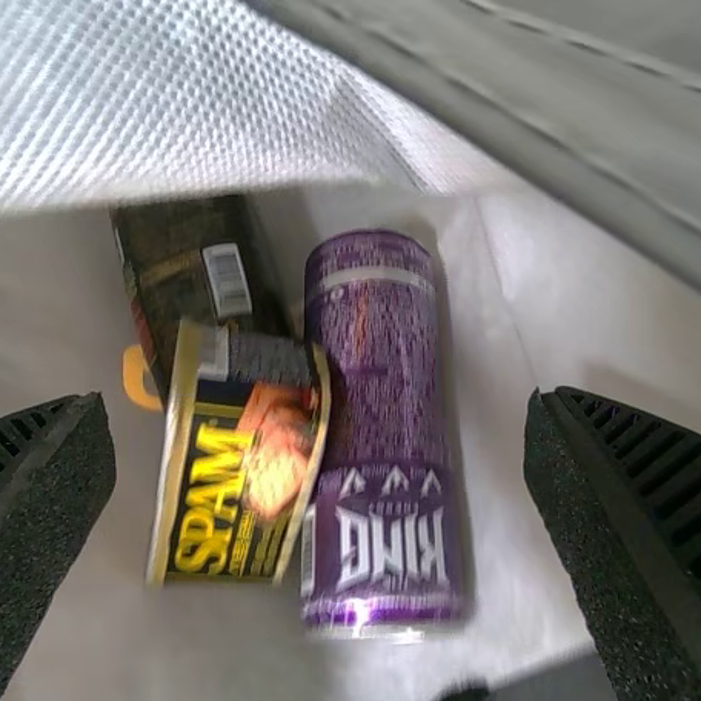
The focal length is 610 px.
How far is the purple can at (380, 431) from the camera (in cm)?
24.2
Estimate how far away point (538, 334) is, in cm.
27.5
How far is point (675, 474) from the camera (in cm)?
8.4
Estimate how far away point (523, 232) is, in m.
0.30
